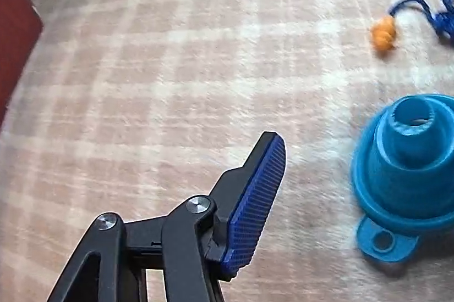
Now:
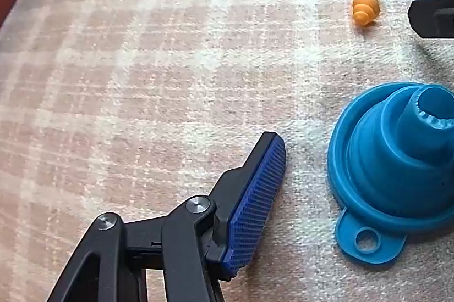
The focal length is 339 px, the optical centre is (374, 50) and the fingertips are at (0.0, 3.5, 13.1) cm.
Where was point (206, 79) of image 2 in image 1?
[244, 107]
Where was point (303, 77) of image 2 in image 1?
[332, 101]
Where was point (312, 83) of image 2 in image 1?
[341, 106]
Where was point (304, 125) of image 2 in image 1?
[337, 143]
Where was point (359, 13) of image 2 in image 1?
[378, 39]
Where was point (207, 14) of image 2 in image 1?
[237, 45]
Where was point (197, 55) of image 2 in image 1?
[232, 85]
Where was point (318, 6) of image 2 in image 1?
[340, 34]
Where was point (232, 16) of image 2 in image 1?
[261, 47]
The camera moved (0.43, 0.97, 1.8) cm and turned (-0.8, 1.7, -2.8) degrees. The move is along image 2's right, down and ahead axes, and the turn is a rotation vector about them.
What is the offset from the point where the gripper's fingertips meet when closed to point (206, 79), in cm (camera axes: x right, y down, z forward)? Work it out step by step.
Match in image 1: (244, 107)
Lens distortion: too large to triangulate
Depth by eye ≈ 13.9 cm
Right of the camera ≈ -7.5 cm
Down from the camera ≈ 1.3 cm
Offset = (right, down, depth) - fingertips = (-7.5, 1.3, 13.9) - (0.0, 3.5, 13.1) = (-7.5, -2.2, 0.8) cm
Between the fingers? no
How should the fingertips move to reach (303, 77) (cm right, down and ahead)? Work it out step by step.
Match in image 1: (332, 101)
Lens distortion: small
Without the rotation = (332, 101) rotated by (0.8, -1.7, 2.8) degrees = (320, 94)
Disparity in x = 320 - 303 = 17 px
Pixels from centre = 320 - 374 = -54 px
Depth = (focal length * move right - pixels from centre * move ahead) / disparity = (339 * 0.43 - (-54) * 1.8) / 17 = (145.77 - (-97.2)) / 17 = 242.97 / 17 = 14.3 cm
Right of the camera = (x - centre x) * depth / focal length = (303 - 374) * 14.3 / 339 = -3.0 cm
Down from the camera = (y - centre y) * depth / focal length = (77 - 50) * 14.3 / 339 = 1.1 cm
Offset = (right, down, depth) - fingertips = (-3.0, 1.1, 14.3) - (0.0, 3.5, 13.1) = (-3.0, -2.4, 1.2) cm
Between the fingers? no
